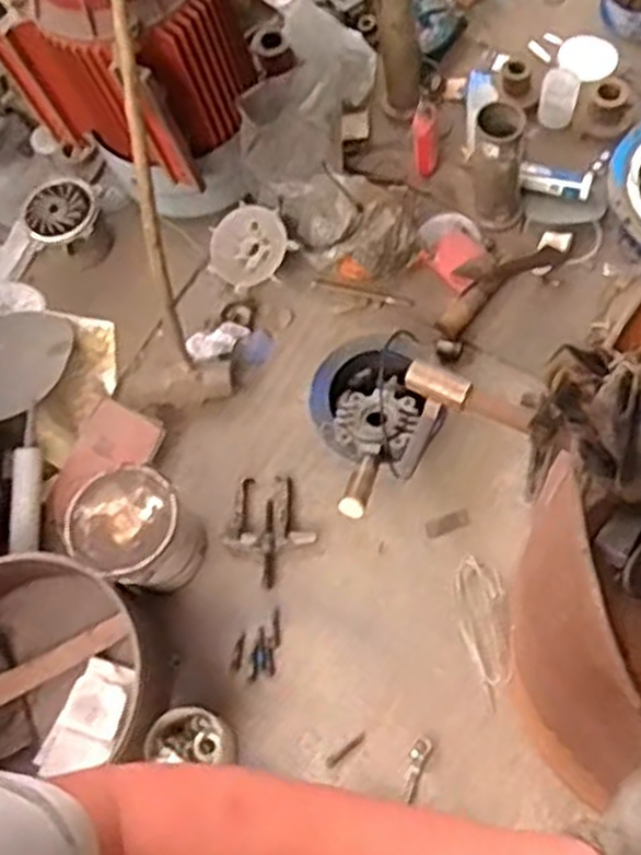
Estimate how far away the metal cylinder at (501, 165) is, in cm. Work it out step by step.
Opposite edges: (500, 101), (493, 227)
Actual size ≈ 24.2 cm
Size in the image = sqrt((500 - 493)^2 + (227 - 101)^2) = 126 px
Focal length ≈ 880 px
Distance from the camera = focal length * actual size / size in the image = 880 * 24.2 / 126 = 169.0 cm
